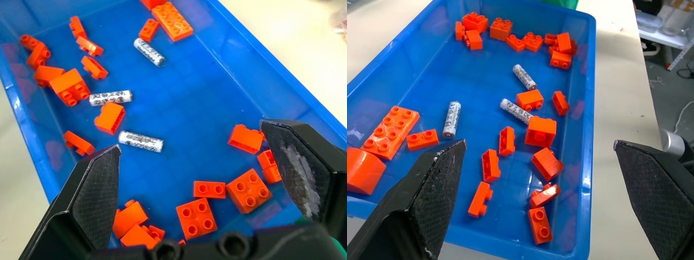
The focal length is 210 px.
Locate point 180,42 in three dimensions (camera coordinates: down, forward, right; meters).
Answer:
(-0.115, 0.281, 0.012)

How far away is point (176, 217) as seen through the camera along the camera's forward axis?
201 mm

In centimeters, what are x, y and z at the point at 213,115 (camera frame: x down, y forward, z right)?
(-1.6, 24.8, 4.9)

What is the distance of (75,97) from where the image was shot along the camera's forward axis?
0.755 ft

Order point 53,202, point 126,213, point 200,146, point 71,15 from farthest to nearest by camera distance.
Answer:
point 71,15 → point 200,146 → point 126,213 → point 53,202

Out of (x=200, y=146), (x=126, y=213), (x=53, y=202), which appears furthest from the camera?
(x=200, y=146)

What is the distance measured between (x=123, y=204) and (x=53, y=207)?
0.149m

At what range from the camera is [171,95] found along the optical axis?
0.831 ft

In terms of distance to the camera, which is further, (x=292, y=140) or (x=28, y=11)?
(x=28, y=11)

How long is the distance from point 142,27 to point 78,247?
0.283 m

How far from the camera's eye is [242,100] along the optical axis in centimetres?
25.0

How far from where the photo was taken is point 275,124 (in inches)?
3.44

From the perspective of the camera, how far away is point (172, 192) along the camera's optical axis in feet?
0.689

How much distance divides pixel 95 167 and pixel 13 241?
0.182 meters

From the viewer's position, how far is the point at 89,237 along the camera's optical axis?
65mm

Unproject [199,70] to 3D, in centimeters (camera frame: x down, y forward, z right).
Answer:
(-7.4, 26.8, 3.6)

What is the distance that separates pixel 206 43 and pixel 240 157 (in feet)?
0.488

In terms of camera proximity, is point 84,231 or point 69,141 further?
point 69,141

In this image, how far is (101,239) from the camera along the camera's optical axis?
0.072 meters

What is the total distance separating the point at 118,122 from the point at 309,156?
0.190 meters

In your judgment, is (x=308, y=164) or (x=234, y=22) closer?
(x=308, y=164)

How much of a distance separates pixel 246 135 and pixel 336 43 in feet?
0.723

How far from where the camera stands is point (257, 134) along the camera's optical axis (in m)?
0.219
